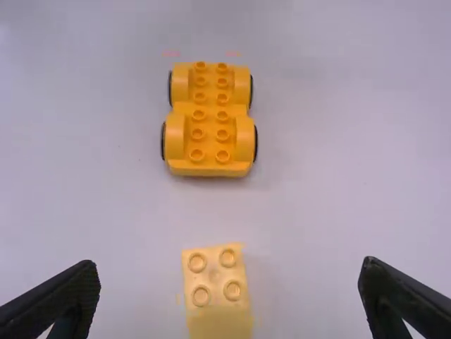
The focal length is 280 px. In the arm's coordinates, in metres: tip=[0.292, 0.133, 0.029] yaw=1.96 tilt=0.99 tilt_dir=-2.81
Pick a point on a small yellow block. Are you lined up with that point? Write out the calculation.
Small yellow block: at (217, 283)
Spot straight below the gripper: (219, 292)
Offset right in the image: about -0.002 m
Offset up in the image: about 0.004 m
Image right, in the arm's axes = (cos(yaw), sin(yaw)) = (cos(1.96), sin(1.96)) = (-0.379, 0.925)
Image up, in the arm's axes = (-sin(yaw), cos(yaw)) = (-0.925, -0.379)
Move = offset right * image right + offset up * image up = -0.002 * (-0.379, 0.925) + 0.004 * (-0.925, -0.379) = (-0.003, -0.003) m
New position = tip + move = (0.292, 0.133) + (-0.003, -0.003) = (0.289, 0.130) m
Distance to move = sqrt((-0.003)^2 + (-0.003)^2) = 0.004 m
Lined up (within 0.02 m)? 0.004 < 0.02, so yes
